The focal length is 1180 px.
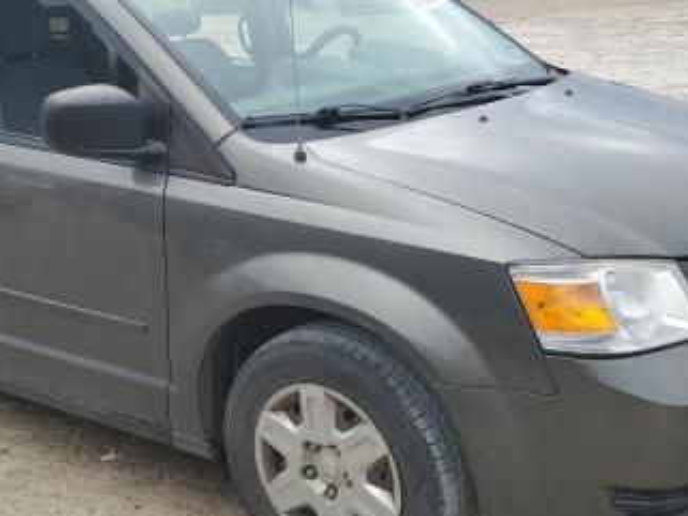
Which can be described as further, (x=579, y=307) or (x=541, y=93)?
(x=541, y=93)

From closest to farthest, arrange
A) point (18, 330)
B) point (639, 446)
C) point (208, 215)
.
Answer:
point (639, 446) < point (208, 215) < point (18, 330)

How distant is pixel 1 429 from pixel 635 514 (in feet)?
8.21

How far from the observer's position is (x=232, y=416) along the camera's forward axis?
3.23m

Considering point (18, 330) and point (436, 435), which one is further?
point (18, 330)

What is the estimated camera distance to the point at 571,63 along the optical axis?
50.4 ft

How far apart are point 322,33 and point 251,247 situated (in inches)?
41.6

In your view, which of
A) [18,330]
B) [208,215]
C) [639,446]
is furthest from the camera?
[18,330]

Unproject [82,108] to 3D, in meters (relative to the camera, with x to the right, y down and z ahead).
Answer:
(-0.70, -0.40, 3.10)

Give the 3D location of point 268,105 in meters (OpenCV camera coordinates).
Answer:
(-0.22, -0.44, 3.36)

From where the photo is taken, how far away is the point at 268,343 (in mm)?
3113

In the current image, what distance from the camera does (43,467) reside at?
4035mm

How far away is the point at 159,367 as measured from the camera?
3416 millimetres

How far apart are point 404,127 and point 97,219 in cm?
93

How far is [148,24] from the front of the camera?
3.42 metres

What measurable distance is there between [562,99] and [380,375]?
4.32 feet

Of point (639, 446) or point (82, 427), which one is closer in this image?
point (639, 446)

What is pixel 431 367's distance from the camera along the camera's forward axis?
2809mm

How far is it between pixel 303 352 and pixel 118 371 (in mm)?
790

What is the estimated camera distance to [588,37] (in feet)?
63.6

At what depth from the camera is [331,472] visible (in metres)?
3.07

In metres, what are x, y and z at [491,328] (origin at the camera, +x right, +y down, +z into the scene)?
(0.34, 0.16, 2.74)

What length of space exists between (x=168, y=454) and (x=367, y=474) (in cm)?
130
